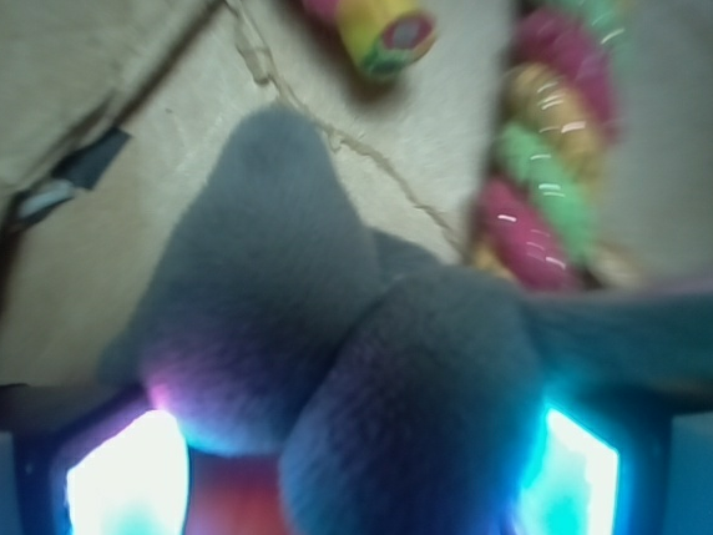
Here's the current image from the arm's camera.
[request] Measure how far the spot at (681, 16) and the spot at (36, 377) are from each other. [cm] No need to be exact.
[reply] approximately 14 centimeters
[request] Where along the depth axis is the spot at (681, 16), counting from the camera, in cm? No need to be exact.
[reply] approximately 7 centimeters
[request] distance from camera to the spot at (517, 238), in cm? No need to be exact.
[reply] approximately 7 centimeters
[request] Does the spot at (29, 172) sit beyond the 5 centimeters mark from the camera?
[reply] yes
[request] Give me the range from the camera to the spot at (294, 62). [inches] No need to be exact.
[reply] approximately 3 inches
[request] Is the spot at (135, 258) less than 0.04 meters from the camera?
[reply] no
